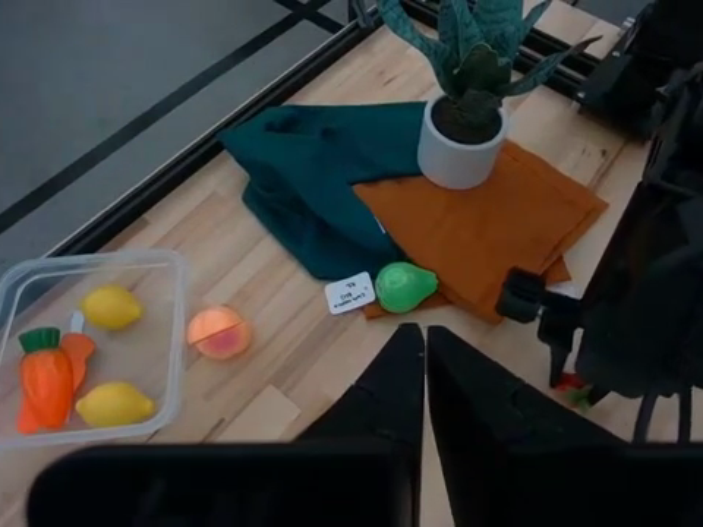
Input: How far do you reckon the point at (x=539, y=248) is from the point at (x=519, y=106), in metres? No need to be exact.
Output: Between the point at (x=539, y=248) and the point at (x=519, y=106), the distance is 0.24m.
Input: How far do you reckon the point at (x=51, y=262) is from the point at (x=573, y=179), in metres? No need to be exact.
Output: Between the point at (x=51, y=262) and the point at (x=573, y=179), the distance is 0.58m.
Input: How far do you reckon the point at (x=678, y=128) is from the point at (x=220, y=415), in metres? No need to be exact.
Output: Between the point at (x=678, y=128) and the point at (x=220, y=415), the distance is 0.43m.
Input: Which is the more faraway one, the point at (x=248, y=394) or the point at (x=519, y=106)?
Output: In terms of distance to the camera, between the point at (x=248, y=394) and the point at (x=519, y=106) the larger belongs to the point at (x=519, y=106).
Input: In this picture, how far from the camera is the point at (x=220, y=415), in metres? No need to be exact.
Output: The camera depth at the point at (x=220, y=415) is 0.45m.
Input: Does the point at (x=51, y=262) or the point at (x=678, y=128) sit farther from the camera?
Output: Of the point at (x=51, y=262) and the point at (x=678, y=128), the more distant from the viewpoint is the point at (x=51, y=262).
